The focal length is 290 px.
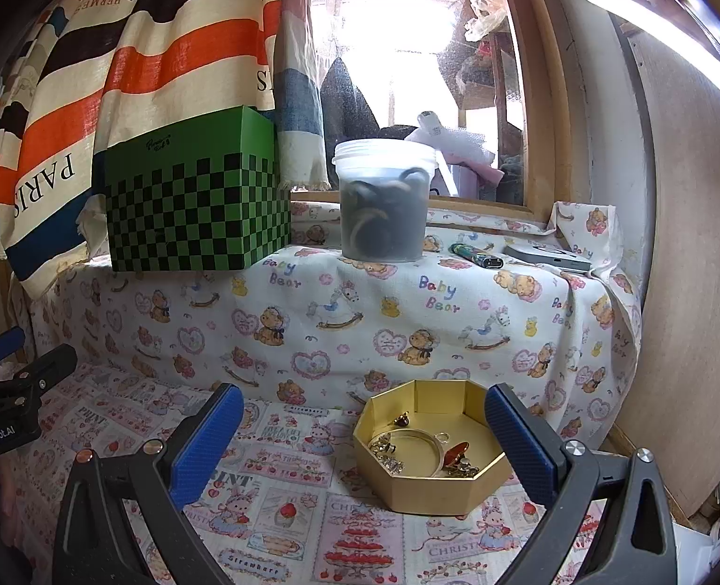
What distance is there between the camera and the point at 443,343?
0.25 m

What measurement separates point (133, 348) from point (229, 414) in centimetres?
29.8

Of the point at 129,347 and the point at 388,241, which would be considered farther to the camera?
the point at 129,347

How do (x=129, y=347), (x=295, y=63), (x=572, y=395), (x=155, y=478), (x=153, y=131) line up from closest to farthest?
(x=155, y=478) → (x=153, y=131) → (x=295, y=63) → (x=572, y=395) → (x=129, y=347)

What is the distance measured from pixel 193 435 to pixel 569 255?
13.57 inches

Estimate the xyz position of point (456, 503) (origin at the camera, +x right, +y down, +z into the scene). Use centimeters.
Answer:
(6.1, 13.3, 13.9)

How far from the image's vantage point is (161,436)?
19.8 cm

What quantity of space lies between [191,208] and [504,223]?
0.34m

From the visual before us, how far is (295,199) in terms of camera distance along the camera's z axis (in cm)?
34.9

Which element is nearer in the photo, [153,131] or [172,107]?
[153,131]

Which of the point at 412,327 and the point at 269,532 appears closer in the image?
the point at 269,532

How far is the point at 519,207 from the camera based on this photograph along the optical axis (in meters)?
0.37

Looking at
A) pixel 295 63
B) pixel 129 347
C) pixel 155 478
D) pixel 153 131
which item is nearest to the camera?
pixel 155 478

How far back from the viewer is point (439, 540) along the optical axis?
0.13 metres

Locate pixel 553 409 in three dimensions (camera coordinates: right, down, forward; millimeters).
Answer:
(201, 120, 233)

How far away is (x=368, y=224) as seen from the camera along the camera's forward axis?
9.54 inches

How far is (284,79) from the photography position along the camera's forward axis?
0.21 m

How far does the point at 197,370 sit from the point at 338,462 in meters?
0.18

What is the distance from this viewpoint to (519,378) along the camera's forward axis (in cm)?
24.6

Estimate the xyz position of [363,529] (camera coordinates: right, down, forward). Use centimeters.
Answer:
(0.1, 15.4, 14.1)

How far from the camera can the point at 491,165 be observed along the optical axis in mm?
394

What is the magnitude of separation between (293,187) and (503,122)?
0.89 meters

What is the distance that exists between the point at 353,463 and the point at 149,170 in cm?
30.9
